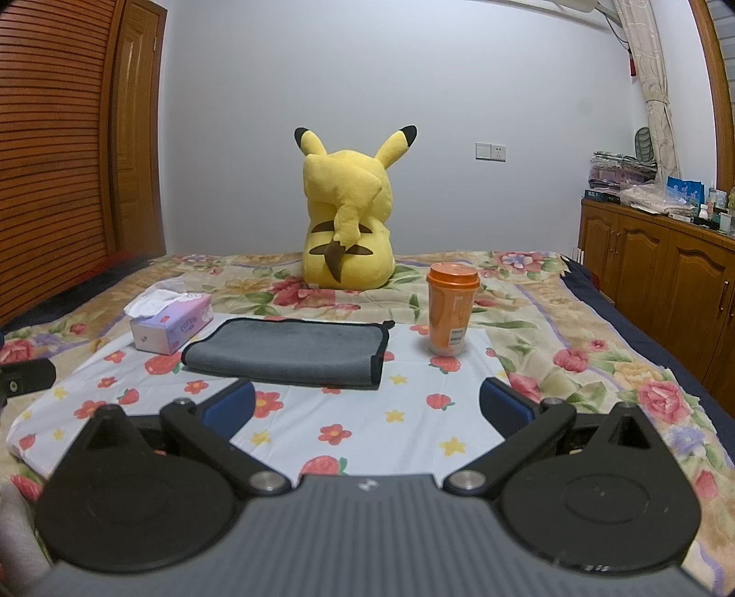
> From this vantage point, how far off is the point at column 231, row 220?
6.0 feet
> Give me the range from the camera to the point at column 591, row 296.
2.6 feet
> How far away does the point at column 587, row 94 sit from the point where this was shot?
4.6 feet
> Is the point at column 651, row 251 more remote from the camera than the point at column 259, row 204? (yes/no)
No
